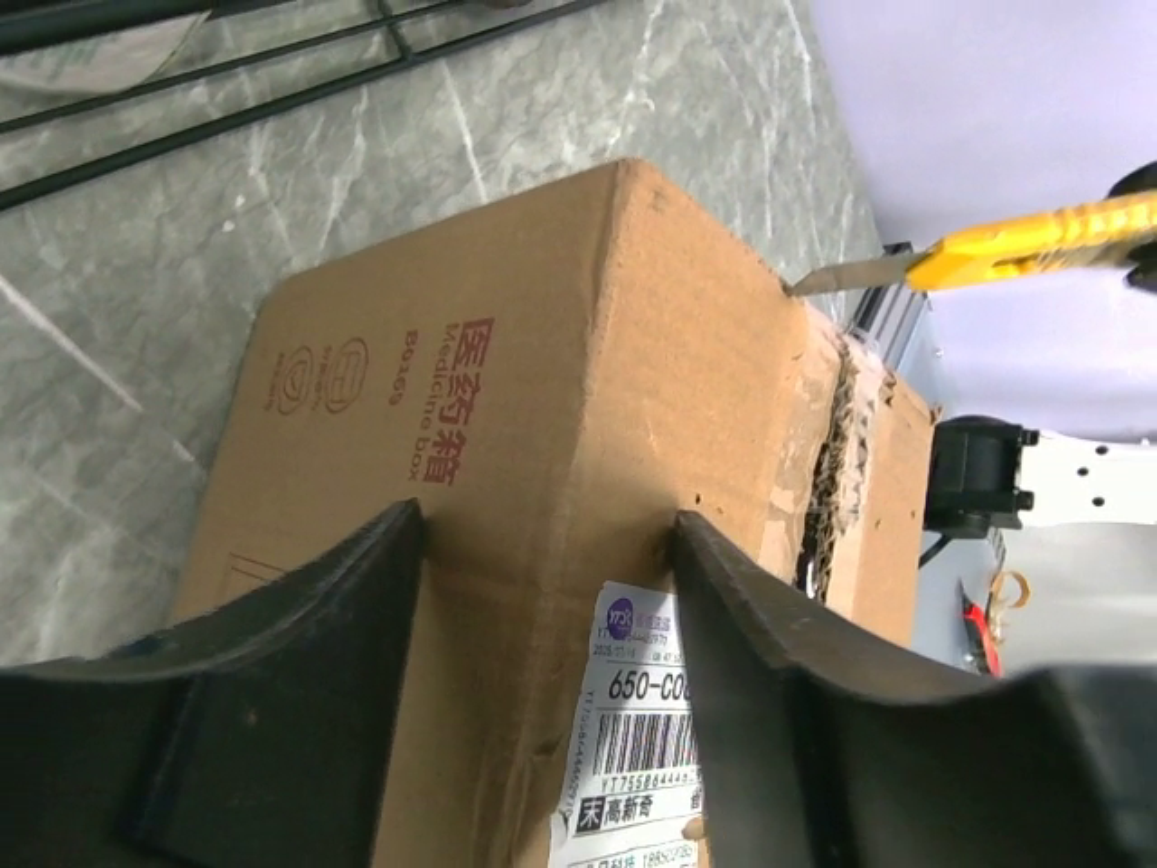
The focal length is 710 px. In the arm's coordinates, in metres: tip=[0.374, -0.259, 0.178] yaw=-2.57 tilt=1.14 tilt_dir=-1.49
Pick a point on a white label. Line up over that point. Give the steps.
White label: at (633, 787)
Going straight down, the gripper lands at: (548, 522)
Gap right in the image: about 0.008 m
Gap up in the image: about -0.053 m
Image right, in the arm's axes = (cos(yaw), sin(yaw)) = (cos(-2.57), sin(-2.57)) = (-0.841, -0.541)
Image up, in the arm's axes = (-sin(yaw), cos(yaw)) = (0.541, -0.841)
Move = gap right * image right + gap up * image up = 0.008 * (-0.841, -0.541) + (-0.053) * (0.541, -0.841) = (-0.035, 0.040) m
Target = tip + move = (0.374, -0.259) + (-0.035, 0.040) = (0.339, -0.219) m
Distance to move = sqrt((-0.035)^2 + 0.040^2) = 0.053 m
Lined up before moving (within 0.02 m)? 0.053 >= 0.02, so no
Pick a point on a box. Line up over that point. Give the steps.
Box: at (568, 362)
Going straight down, the gripper lands at: (548, 522)
Gap right in the image: about -0.007 m (measured parallel to the ground, though from here the point appears right of the landing spot)
Gap up in the image: about 0.032 m
Image right, in the arm's axes = (cos(yaw), sin(yaw)) = (cos(-2.57), sin(-2.57)) = (-0.841, -0.541)
Image up, in the arm's axes = (-sin(yaw), cos(yaw)) = (0.541, -0.841)
Move = gap right * image right + gap up * image up = -0.007 * (-0.841, -0.541) + 0.032 * (0.541, -0.841) = (0.023, -0.023) m
Target = tip + move = (0.374, -0.259) + (0.023, -0.023) = (0.397, -0.282) m
Distance to move = sqrt(0.023^2 + (-0.023)^2) = 0.033 m
Lined up before moving (within 0.02 m)? 0.033 >= 0.02, so no
